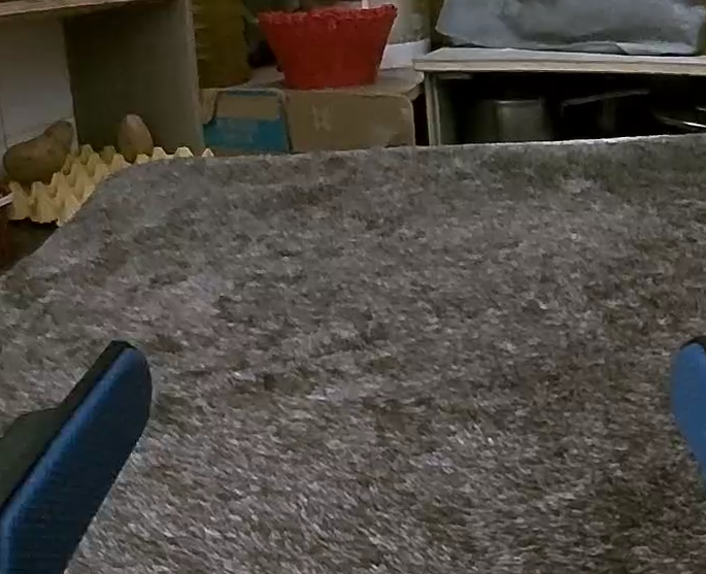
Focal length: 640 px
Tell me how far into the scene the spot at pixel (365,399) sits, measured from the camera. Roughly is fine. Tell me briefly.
Roughly 285 millimetres.

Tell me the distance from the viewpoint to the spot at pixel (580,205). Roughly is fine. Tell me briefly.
It's 473 millimetres away.

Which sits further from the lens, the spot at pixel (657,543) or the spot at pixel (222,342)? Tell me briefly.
It would be the spot at pixel (222,342).

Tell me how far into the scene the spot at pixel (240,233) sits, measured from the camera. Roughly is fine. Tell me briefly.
I'd estimate 479 millimetres.

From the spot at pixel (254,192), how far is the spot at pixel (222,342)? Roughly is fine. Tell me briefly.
It comes to 238 millimetres.

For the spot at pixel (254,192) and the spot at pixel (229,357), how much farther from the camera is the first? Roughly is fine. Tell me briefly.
Just about 220 millimetres.

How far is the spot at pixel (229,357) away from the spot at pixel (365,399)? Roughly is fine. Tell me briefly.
I'd say 82 millimetres.

